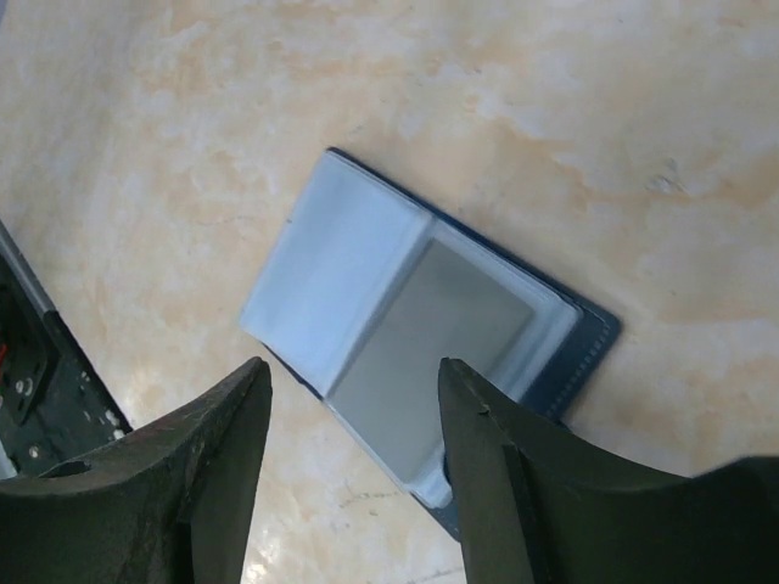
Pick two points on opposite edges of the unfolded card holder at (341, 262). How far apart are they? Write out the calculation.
Real size ≈ 9.8 cm
Opposite edges: (348, 428), (479, 233)
Size in pixels = √((479 - 348)² + (428 - 233)²) = 235 px
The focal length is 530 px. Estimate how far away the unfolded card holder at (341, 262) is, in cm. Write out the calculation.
Depth = focal length × real size / size in pixels = 530 × 9.8 / 235 = 22.1 cm
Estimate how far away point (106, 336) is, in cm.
36.7
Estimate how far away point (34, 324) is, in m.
0.412
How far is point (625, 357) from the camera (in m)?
0.178
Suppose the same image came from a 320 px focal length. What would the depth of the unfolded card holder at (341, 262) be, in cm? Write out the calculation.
Depth = focal length × real size / size in pixels = 320 × 9.8 / 235 = 13.3 cm
